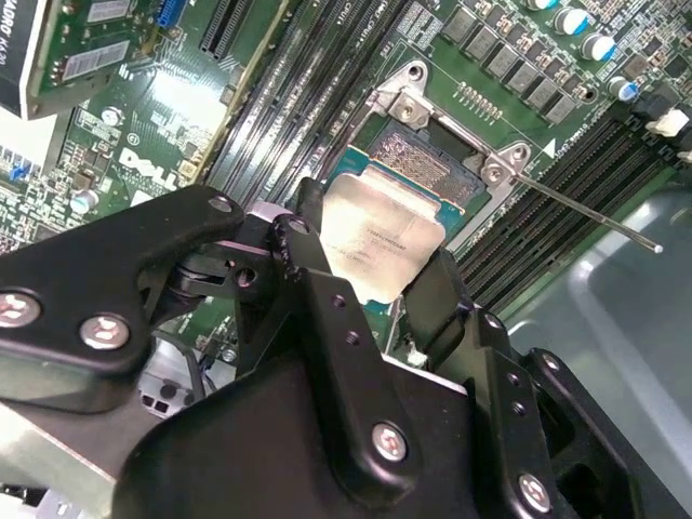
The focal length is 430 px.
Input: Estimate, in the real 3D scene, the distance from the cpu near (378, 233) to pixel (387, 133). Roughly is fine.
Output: 5cm.
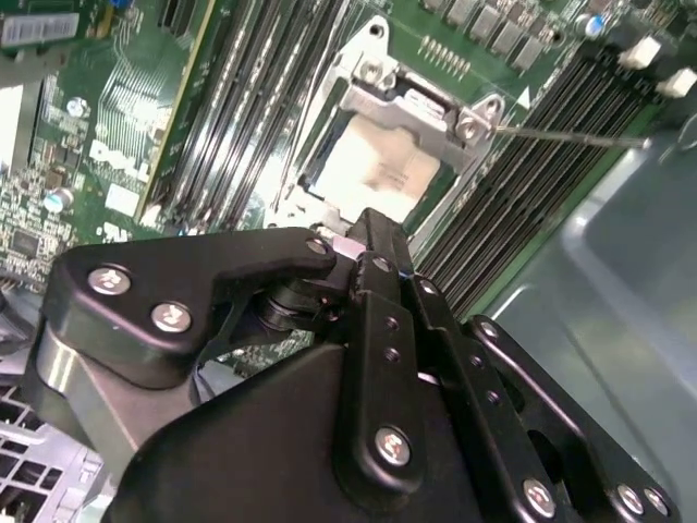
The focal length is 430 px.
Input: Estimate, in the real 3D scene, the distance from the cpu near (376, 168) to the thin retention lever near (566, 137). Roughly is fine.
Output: 8cm.
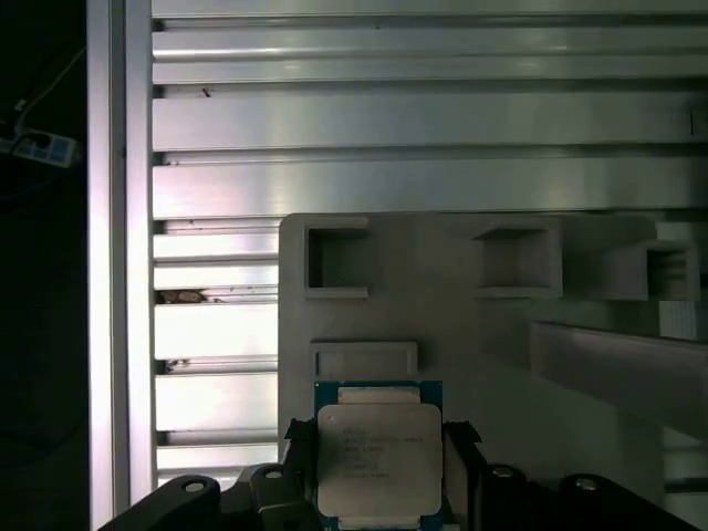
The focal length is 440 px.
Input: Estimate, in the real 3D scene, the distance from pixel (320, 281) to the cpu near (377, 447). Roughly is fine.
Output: 11cm.
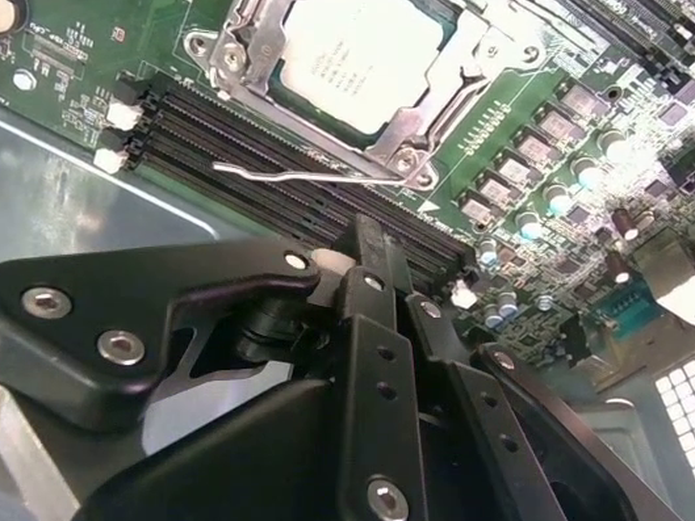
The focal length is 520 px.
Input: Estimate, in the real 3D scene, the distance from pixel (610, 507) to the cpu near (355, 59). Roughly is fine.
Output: 14cm.
